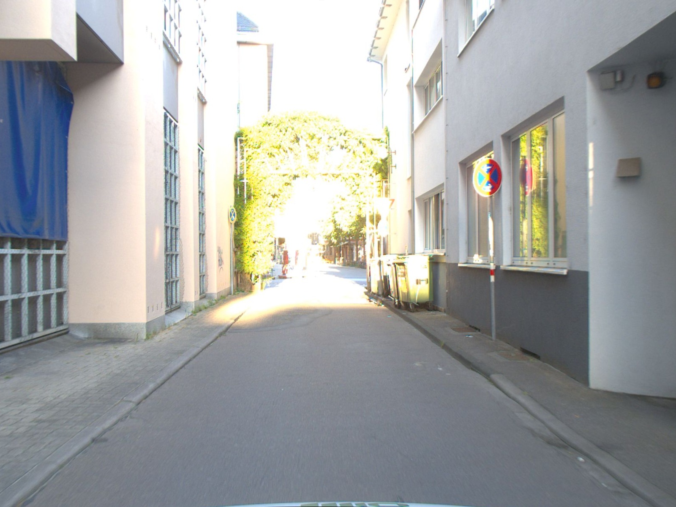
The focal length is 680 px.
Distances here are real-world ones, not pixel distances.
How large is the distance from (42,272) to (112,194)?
1.88 metres

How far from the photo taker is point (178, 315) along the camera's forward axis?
50.5 ft

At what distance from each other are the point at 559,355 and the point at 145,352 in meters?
5.84

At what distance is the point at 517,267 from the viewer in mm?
10336

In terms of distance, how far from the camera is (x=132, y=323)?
38.2 ft

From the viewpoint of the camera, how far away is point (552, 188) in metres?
9.20

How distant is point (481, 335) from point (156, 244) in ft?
19.6

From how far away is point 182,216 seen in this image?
55.1 feet

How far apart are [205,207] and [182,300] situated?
5080 millimetres

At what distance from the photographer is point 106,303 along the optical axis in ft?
38.2

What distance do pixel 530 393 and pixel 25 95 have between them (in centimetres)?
785

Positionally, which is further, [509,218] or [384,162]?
[384,162]

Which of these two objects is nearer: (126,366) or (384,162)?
(126,366)

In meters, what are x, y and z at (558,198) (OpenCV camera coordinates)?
(2.90, -0.69, 9.07)

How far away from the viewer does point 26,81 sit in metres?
9.66

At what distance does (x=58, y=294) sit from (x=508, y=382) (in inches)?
290

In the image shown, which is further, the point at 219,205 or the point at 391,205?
the point at 391,205

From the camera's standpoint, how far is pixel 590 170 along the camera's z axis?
770 centimetres

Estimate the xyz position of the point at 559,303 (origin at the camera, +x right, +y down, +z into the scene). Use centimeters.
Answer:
(278, 59, 865)

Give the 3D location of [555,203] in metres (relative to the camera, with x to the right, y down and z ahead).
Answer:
(2.87, -0.62, 9.10)

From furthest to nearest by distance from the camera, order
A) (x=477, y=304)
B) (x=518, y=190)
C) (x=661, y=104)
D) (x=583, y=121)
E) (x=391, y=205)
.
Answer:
(x=391, y=205), (x=477, y=304), (x=518, y=190), (x=583, y=121), (x=661, y=104)

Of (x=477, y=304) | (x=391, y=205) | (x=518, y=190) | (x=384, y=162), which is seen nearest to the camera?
(x=518, y=190)

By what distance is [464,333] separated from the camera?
40.7 feet
